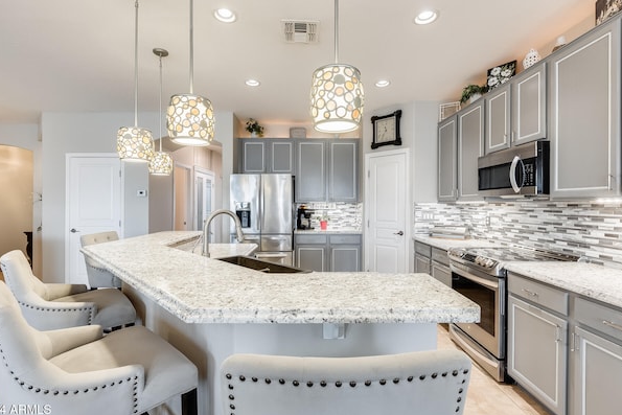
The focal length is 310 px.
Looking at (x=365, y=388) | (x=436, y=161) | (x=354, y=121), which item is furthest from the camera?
(x=436, y=161)

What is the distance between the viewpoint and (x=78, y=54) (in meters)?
2.77

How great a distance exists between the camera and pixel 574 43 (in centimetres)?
188

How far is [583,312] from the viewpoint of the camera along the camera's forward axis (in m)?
1.54

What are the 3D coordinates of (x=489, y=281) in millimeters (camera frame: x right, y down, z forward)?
(1295, 537, 2230)

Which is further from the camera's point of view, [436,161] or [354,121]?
[436,161]

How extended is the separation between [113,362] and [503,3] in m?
2.95

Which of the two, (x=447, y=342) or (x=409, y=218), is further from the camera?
(x=409, y=218)

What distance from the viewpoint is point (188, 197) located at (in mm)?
6153

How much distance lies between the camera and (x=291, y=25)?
2.30m

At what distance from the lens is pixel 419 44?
2.60m

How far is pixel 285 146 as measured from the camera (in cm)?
478

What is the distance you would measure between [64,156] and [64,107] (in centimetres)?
70

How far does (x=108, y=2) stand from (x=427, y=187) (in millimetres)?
3543

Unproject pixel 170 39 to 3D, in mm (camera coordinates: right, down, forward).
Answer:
(-1142, -1373, 2511)

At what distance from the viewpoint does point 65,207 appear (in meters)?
4.49

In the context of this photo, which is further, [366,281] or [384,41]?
[384,41]

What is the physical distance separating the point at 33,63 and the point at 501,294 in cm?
450

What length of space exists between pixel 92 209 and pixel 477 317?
5.17 m

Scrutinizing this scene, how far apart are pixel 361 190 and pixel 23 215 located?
24.6ft

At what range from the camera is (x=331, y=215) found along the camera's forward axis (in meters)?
5.13

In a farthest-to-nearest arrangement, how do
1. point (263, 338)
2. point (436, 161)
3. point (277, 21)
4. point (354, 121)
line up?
point (436, 161) → point (277, 21) → point (354, 121) → point (263, 338)

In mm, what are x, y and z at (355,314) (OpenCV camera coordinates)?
(126, 298, 862)
